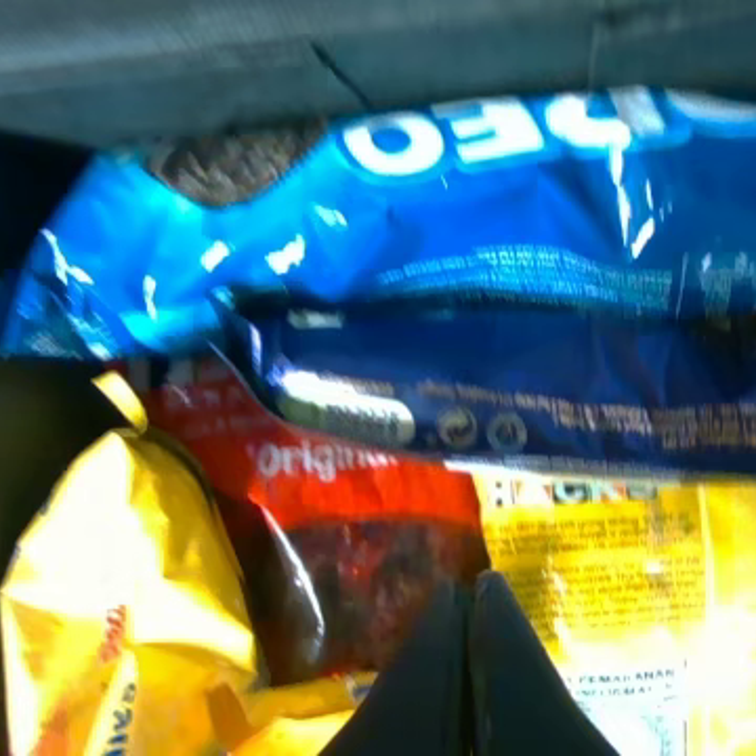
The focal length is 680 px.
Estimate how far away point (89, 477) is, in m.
0.135
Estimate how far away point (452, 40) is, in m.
0.105
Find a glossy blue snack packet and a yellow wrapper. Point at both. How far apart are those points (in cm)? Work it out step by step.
Glossy blue snack packet: at (635, 200), depth ≈ 12.6 cm
Yellow wrapper: at (122, 605), depth ≈ 13.4 cm
Gap in the image plane ≈ 12.6 cm
Depth gap = 13.4 - 12.6 = 0.8 cm
Distance = √(gap in the image plane² + depth gap²) = √(12.6² + 0.8²) = 12.6 cm
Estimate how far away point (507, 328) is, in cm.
13.1
